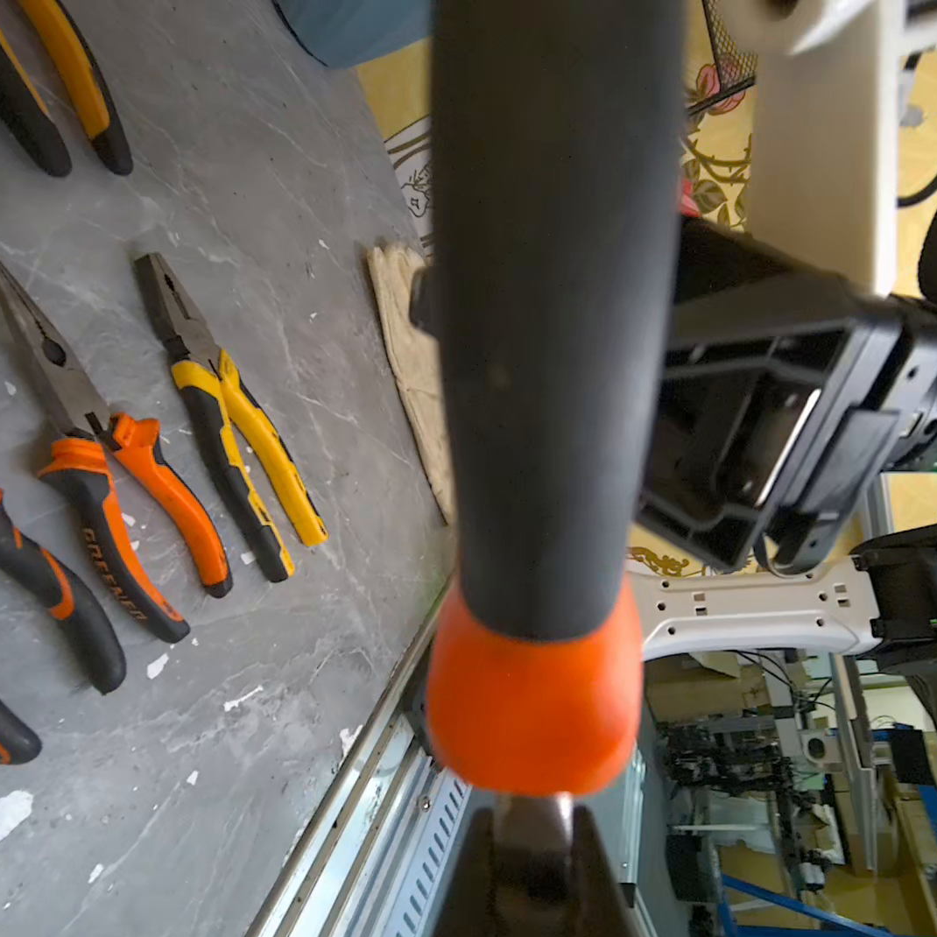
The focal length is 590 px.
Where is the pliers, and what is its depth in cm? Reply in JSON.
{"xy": [218, 399], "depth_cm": 32.1}
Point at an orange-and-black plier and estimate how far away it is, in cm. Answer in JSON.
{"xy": [95, 428], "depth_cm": 26.0}
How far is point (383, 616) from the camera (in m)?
0.445
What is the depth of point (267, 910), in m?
0.309
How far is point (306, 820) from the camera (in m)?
0.342
